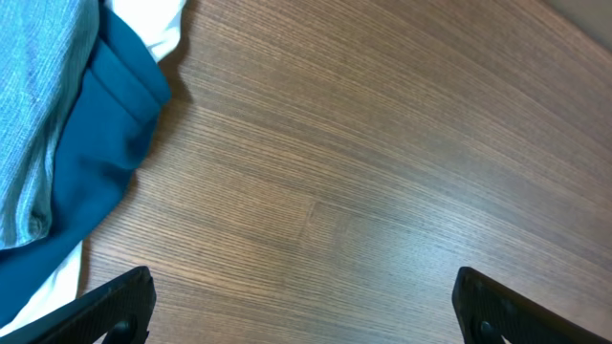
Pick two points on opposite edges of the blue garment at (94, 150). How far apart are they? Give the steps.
Physical span ≈ 17.9 cm
Edge pixels: (38, 287), (140, 39)
Apparent span = √((140 − 38)² + (287 − 39)²) = 268 px
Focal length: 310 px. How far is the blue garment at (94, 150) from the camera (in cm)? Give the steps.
Distance = focal length × physical span ÷ apparent span = 310 × 17.9 ÷ 268 = 20.7 cm
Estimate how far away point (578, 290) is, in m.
0.378
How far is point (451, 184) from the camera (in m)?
0.315
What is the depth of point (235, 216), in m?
0.259
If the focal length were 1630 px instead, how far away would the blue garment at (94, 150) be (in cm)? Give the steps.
Distance = focal length × physical span ÷ apparent span = 1630 × 17.9 ÷ 268 = 108.9 cm
